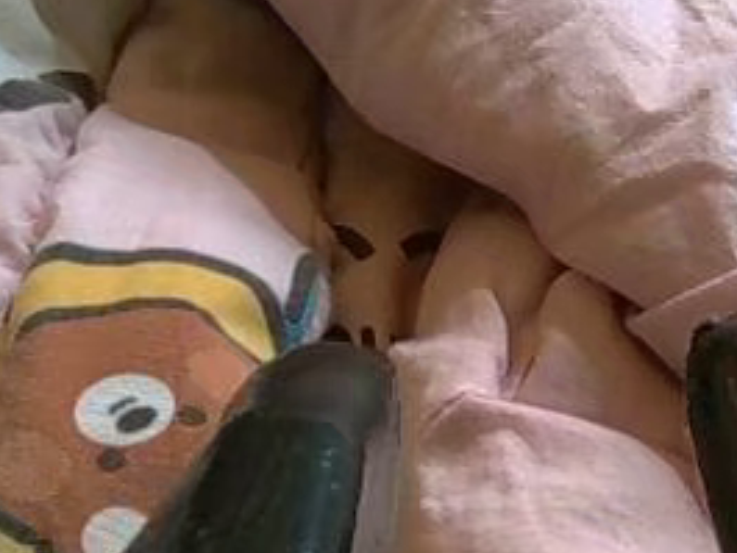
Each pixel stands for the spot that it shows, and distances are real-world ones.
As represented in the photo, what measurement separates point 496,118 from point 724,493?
101mm

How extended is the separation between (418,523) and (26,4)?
0.153 metres

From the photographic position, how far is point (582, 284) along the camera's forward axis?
0.175m

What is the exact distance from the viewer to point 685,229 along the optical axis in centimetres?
16.4

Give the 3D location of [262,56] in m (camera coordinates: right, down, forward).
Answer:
(-0.024, -0.050, 0.266)

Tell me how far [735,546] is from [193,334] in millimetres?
94

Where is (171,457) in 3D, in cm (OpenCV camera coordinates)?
(-2.6, 2.5, 15.1)

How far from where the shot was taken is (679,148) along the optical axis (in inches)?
6.72

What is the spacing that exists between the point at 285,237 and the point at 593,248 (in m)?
0.057

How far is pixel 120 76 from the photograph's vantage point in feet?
0.819

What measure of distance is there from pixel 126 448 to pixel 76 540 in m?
0.014

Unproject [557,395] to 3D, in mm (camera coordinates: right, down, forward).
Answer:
(28, 18, 164)

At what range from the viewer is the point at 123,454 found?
15.0 cm

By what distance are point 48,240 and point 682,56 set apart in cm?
10.8

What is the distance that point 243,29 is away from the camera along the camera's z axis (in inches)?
10.65

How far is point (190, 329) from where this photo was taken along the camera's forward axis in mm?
168

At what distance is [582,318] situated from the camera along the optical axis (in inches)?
6.74

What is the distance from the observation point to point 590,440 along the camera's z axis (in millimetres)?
156
